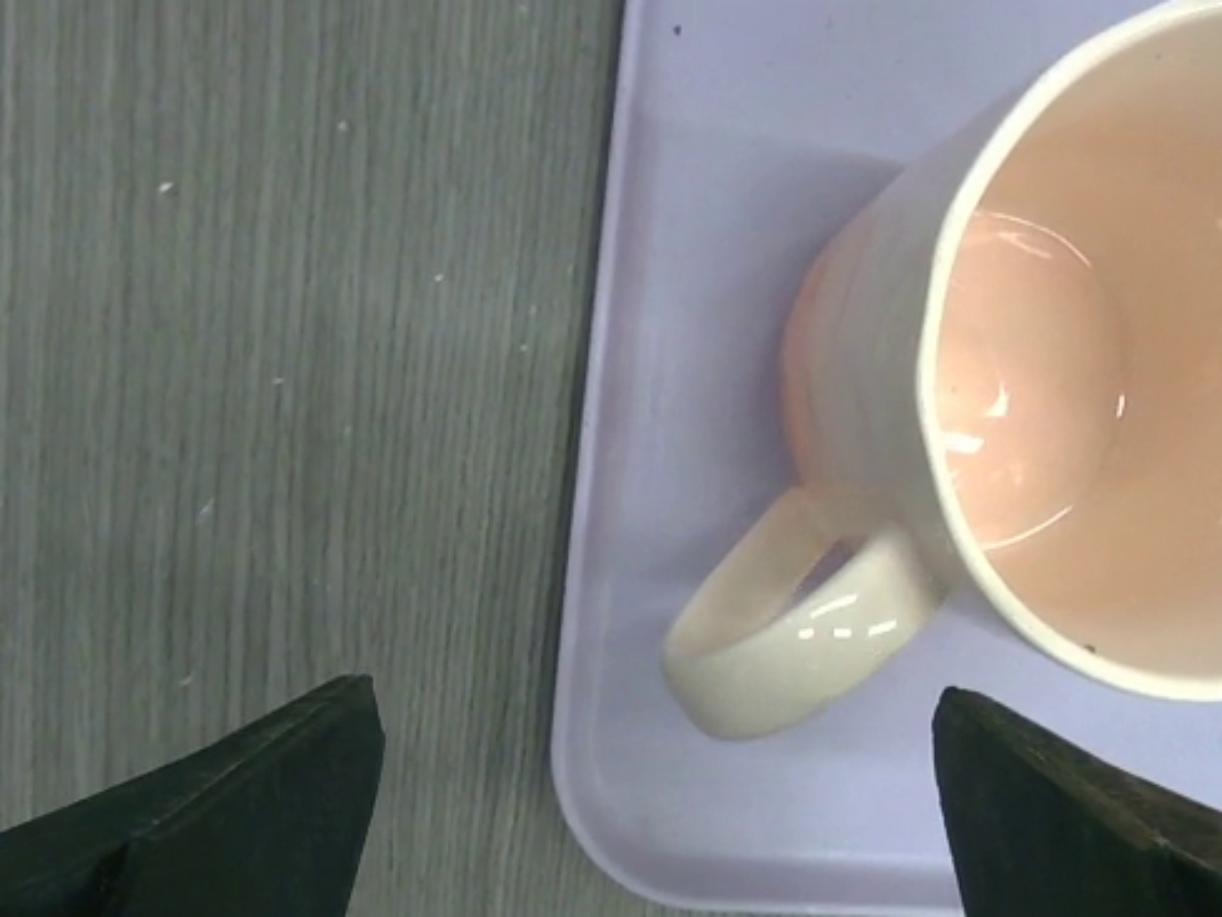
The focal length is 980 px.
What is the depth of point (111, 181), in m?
0.183
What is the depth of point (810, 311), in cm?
18.2
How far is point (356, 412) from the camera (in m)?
0.195
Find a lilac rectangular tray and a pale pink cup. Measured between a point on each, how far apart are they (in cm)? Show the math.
Lilac rectangular tray: at (777, 103), depth ≈ 19.4 cm
Pale pink cup: at (1128, 367), depth ≈ 20.3 cm
Gap across the image ≈ 8.9 cm
Depth gap = 20.3 − 19.4 = 0.9 cm
Straight-line distance = √(gap across the image² + depth gap²) = √(8.9² + 0.9²) = 8.9 cm
